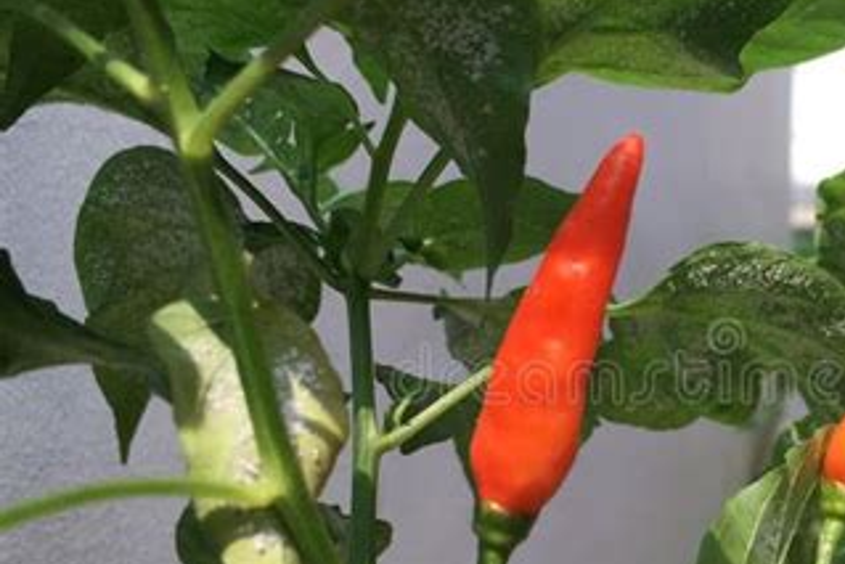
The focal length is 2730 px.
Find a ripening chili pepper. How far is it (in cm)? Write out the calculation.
Location: (554, 348)
Edges: (499, 517), (634, 133)
Apparent span = √((634 − 499)² + (517 − 133)²) = 407 px
Physical span ≈ 4.4 cm
Depth = focal length × physical span / apparent span = 2730 × 4.4 / 407 = 29.5 cm
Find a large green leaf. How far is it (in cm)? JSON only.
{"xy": [703, 11], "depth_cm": 32.0}
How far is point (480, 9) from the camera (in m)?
0.296
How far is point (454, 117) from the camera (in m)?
0.301
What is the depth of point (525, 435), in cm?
29.6
